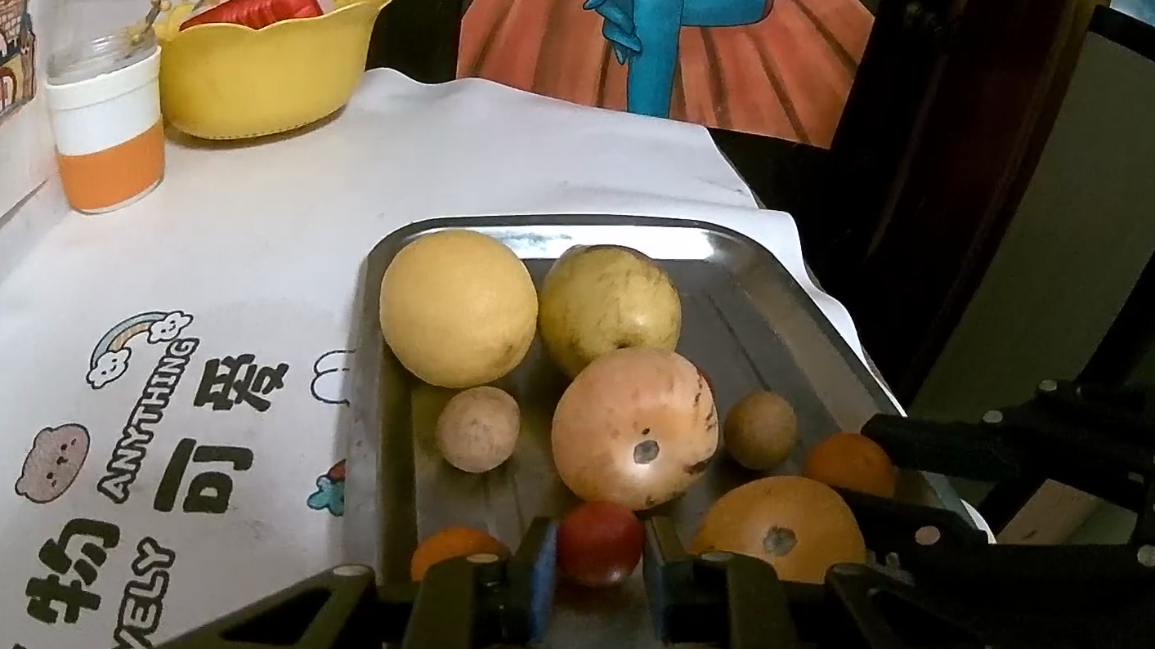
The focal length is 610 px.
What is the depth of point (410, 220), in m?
0.311
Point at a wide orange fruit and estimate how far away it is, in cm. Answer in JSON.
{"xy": [781, 527], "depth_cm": 14.7}
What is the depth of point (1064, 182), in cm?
55.7
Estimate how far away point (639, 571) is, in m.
0.173
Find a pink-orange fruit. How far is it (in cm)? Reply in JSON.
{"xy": [635, 427], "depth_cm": 16.8}
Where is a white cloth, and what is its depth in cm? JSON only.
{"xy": [253, 276], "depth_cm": 25.1}
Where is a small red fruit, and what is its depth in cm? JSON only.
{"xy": [598, 542], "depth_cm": 15.2}
